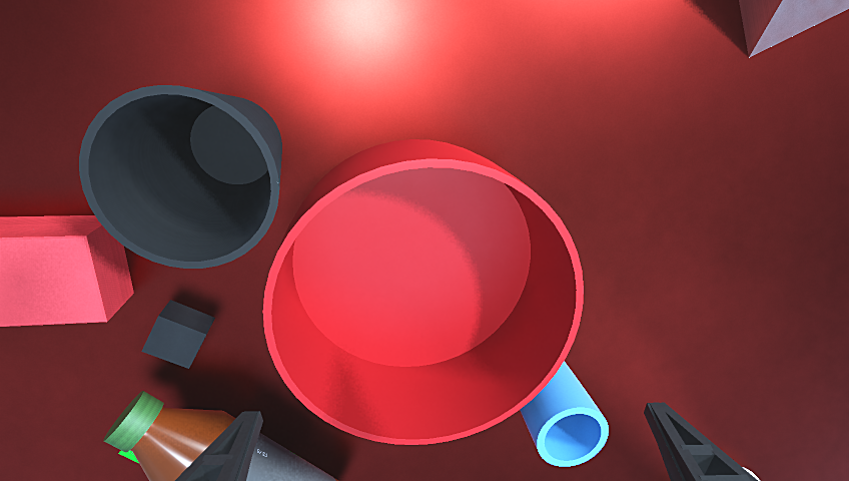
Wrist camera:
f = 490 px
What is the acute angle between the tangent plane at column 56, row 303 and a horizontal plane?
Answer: approx. 0 deg
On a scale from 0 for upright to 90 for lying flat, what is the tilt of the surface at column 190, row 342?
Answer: approx. 90 deg
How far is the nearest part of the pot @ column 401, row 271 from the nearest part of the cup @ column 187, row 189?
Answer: approx. 11mm
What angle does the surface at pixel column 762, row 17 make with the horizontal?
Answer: approx. 90 deg
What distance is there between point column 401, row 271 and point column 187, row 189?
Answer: approx. 121mm
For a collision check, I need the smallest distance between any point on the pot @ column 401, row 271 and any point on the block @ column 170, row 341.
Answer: approx. 47mm
